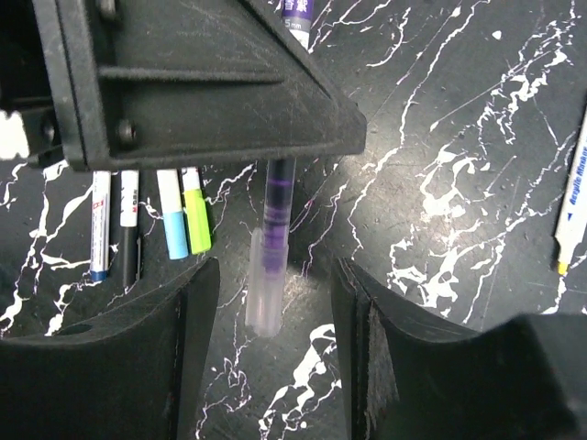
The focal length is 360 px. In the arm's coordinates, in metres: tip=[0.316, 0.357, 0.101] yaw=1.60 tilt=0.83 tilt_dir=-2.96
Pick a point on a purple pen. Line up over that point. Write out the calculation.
Purple pen: at (266, 306)
Spot straight below the gripper: (299, 241)
Error right in the image: about -0.007 m
Error up in the image: about -0.022 m
Image right, in the arm's axes = (cos(yaw), sin(yaw)) = (cos(1.60), sin(1.60)) = (-0.029, 1.000)
Image up, in the arm's axes = (-sin(yaw), cos(yaw)) = (-1.000, -0.029)
Move = error right * image right + error up * image up = -0.007 * (-0.029, 1.000) + (-0.022) * (-1.000, -0.029) = (0.022, -0.006) m
Goal = tip + move = (0.316, 0.357) + (0.022, -0.006) = (0.338, 0.351) m
Length of the move = sqrt(0.022^2 + (-0.006)^2) = 0.023 m
Already lined up (within 0.02 m)? 0.023 >= 0.02, so no
